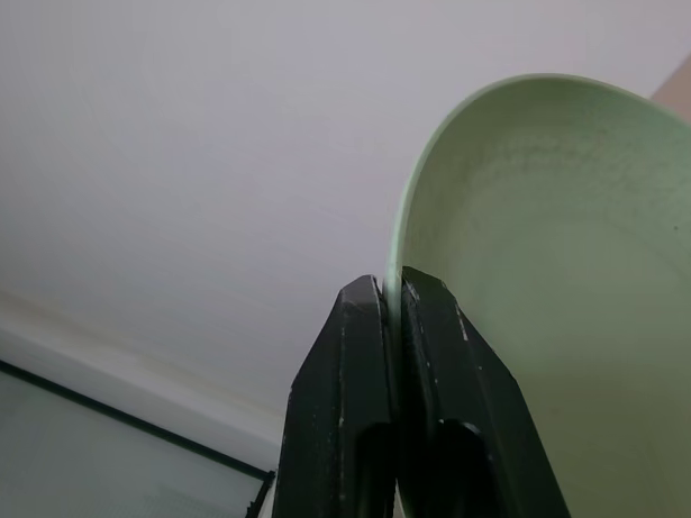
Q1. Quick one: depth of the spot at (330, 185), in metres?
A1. The spot at (330, 185) sits about 0.802 metres away.

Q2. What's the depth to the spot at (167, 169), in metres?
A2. Roughly 0.867 metres from the viewpoint.

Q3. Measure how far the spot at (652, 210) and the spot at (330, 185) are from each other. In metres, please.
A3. Looks like 0.655 metres.

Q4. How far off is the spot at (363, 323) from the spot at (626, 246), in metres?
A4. That's roughly 0.142 metres.

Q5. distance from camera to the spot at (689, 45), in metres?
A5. Looks like 0.515 metres.

